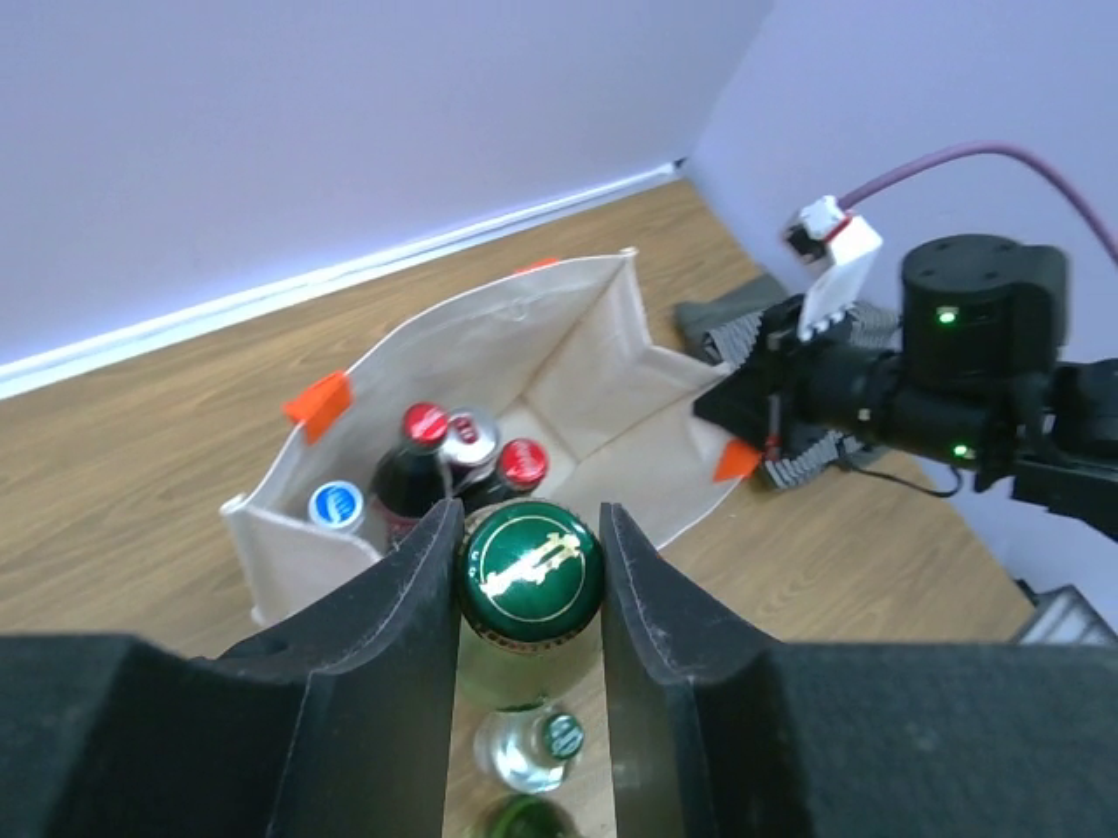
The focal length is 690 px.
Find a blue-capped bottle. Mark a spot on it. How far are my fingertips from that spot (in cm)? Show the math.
Where the fingertips would meet: pixel (534, 513), depth ≈ 14.9 cm
Blue-capped bottle: pixel (336, 507), depth ≈ 40.7 cm
Forward = object depth − fingertip depth = 40.7 − 14.9 = 25.8 cm
Right of the fingertips ≈ -12.9 cm
Down from the fingertips ≈ 2.9 cm
Distance = √(forward² + right² + down²) = √(25.8² + (-12.9)² + 2.9²) = 29.0 cm
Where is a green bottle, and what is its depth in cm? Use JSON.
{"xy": [530, 573], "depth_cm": 9.9}
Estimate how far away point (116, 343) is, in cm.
62.7
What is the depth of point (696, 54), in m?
0.79
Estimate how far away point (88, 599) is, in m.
0.53
